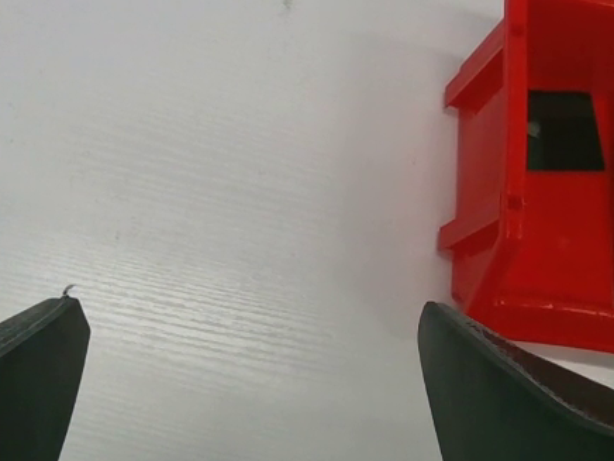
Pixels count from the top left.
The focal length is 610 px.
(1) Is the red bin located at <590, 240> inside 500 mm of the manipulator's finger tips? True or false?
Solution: true
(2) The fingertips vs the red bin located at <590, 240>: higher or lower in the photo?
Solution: lower
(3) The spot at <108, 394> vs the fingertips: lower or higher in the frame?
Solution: lower
